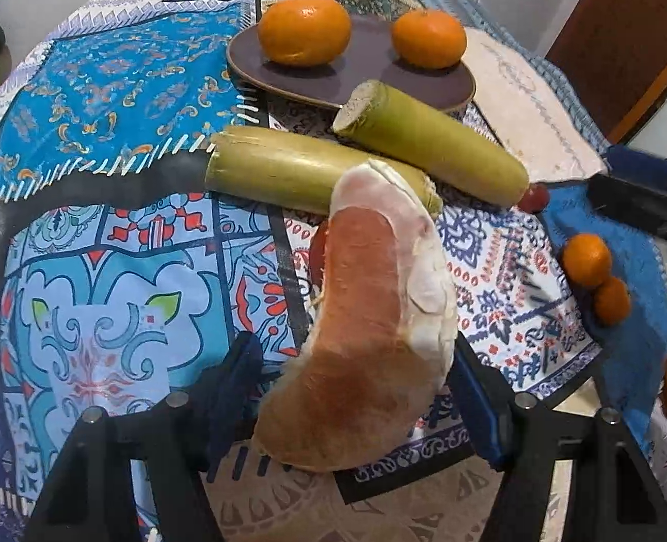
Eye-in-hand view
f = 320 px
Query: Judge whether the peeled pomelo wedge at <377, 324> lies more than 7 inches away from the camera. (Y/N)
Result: N
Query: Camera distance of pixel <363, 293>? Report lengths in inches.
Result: Close to 3.6 inches.
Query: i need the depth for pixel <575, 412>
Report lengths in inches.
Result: Somewhere near 4.6 inches.
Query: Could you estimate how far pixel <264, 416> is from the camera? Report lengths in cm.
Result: 10.4 centimetres from the camera.
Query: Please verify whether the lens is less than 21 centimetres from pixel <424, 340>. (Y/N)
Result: Y
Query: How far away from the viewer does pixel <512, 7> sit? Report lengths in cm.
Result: Depth: 112.3 centimetres.
